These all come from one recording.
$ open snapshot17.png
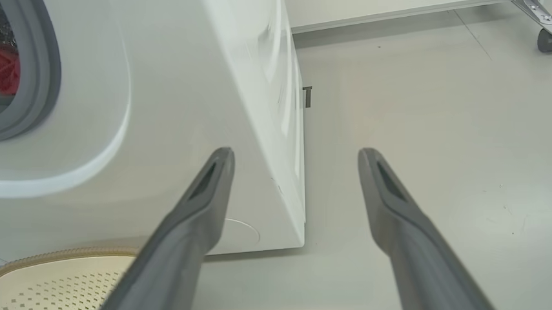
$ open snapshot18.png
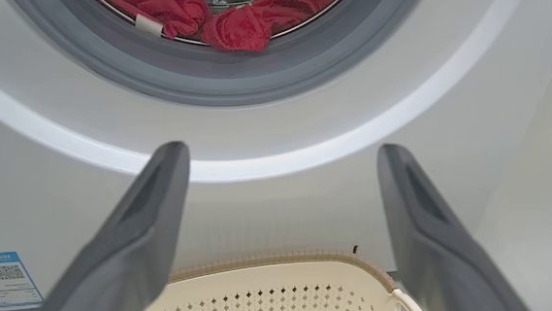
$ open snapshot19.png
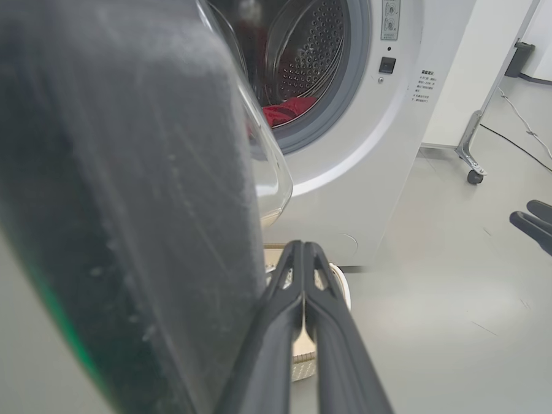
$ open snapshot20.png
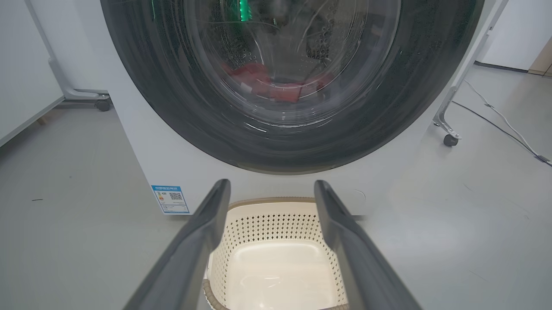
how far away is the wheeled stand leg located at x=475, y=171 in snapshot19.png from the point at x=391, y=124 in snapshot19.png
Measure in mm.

849

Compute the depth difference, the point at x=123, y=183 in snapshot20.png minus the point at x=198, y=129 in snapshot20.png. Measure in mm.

307

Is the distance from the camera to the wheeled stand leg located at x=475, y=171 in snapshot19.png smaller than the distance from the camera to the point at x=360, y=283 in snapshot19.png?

no

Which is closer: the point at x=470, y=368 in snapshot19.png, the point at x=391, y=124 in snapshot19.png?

point at x=391, y=124 in snapshot19.png

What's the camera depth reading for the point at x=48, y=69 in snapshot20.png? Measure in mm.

846

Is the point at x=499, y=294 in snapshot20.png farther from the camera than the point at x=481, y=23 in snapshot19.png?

no

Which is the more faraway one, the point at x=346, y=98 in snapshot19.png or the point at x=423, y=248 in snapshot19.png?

point at x=423, y=248 in snapshot19.png

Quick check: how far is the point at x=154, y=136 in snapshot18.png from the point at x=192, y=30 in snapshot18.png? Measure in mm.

107

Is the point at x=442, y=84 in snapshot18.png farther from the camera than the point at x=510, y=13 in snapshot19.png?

no

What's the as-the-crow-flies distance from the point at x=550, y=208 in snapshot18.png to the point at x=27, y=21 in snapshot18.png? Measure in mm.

759

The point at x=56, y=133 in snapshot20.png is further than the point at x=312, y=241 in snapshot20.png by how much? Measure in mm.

307

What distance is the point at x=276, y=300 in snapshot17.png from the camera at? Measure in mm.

464

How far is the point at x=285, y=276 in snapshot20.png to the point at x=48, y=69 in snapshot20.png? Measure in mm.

1265

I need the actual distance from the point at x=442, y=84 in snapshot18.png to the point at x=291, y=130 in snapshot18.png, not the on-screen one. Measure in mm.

140

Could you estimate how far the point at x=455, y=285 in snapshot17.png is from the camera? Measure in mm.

66

